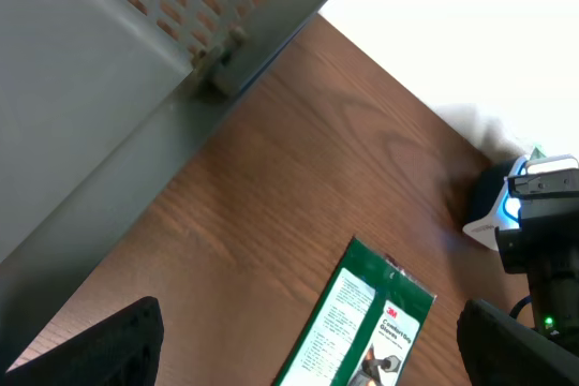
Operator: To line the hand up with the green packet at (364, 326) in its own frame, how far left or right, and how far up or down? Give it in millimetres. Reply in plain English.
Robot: In gripper coordinates, pointing the fingers straight at the green packet at (364, 326) calls for a shift of 61 mm to the right and 245 mm down.
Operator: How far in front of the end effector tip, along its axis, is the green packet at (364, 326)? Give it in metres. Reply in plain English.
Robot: In the pointing direction, the distance still to close between the jaws and the green packet at (364, 326) is 0.226 m.
